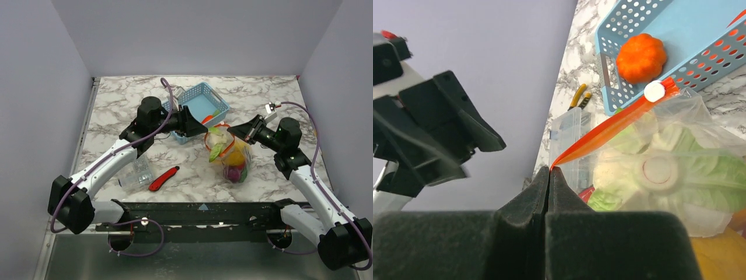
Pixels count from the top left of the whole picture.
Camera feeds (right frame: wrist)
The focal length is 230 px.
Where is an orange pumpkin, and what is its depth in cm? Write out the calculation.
Position in the image: (641, 58)
Opposite edges: (620, 50), (662, 70)
Span in pixels = √((662 − 620)² + (70 − 50)²) = 47 px
Actual span ≈ 7.9 cm
Distance from the camera = focal length × actual span ÷ span in pixels = 230 × 7.9 ÷ 47 = 38.7 cm
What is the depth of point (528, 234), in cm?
4.5
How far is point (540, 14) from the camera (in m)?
0.789
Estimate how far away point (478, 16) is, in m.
0.714
